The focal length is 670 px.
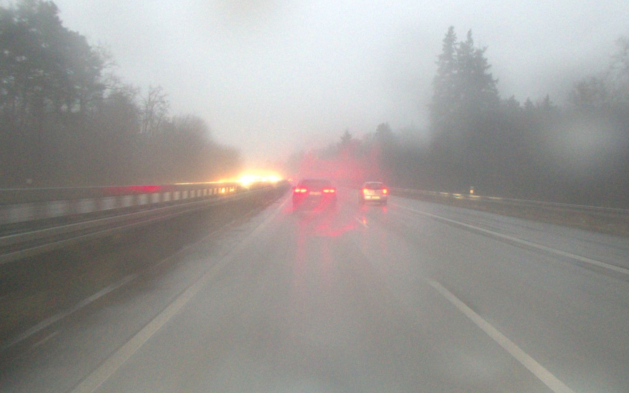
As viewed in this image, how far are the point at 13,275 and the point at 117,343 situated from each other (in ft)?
12.1

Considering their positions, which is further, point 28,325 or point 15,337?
point 28,325

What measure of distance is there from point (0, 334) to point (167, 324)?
1.71 m

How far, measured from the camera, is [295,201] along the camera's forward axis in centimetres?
2692

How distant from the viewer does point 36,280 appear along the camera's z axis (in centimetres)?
849

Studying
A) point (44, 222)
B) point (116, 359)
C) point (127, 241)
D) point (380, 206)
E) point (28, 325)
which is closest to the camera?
point (116, 359)

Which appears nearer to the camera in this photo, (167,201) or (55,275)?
(55,275)

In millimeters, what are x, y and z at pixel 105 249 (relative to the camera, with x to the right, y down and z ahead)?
(-3396, 820, 11072)

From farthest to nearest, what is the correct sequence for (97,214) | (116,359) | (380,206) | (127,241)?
1. (380,206)
2. (127,241)
3. (97,214)
4. (116,359)

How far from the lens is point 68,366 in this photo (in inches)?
218

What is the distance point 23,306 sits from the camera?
7635 millimetres

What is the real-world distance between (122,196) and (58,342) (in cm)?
762

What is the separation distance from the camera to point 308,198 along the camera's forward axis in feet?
88.5

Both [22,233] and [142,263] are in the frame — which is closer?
[22,233]

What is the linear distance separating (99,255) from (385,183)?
104ft

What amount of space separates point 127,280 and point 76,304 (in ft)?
6.69

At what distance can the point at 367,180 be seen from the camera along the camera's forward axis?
136ft

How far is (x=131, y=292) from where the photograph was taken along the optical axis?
371 inches

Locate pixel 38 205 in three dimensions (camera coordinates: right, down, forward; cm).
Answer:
(-395, 11, 971)

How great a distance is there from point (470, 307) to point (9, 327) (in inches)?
198

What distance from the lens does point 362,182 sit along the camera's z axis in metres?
41.4

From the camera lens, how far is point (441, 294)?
9094mm

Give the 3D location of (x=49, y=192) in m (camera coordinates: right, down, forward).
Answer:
(-3.69, -0.05, 9.47)
